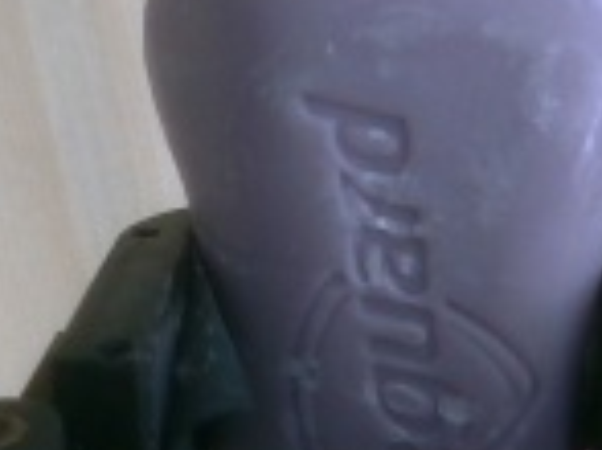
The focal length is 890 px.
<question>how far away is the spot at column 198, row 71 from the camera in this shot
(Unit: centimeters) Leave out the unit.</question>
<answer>7.5</answer>
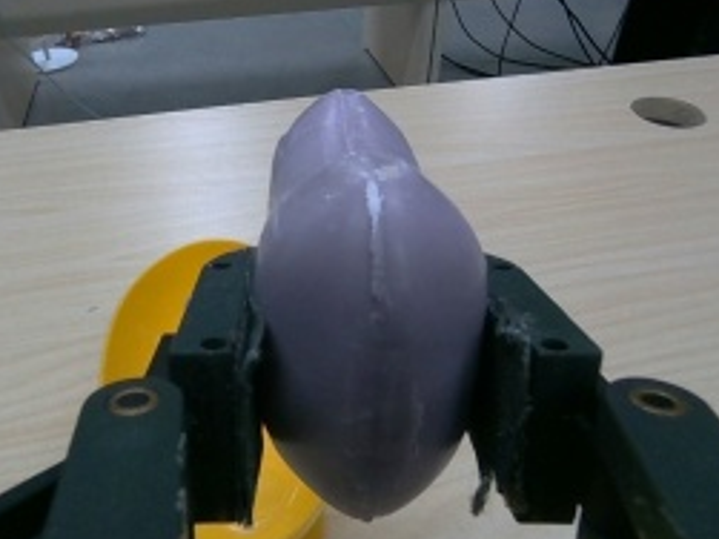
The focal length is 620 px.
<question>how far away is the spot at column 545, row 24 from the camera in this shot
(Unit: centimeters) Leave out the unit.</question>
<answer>208.4</answer>
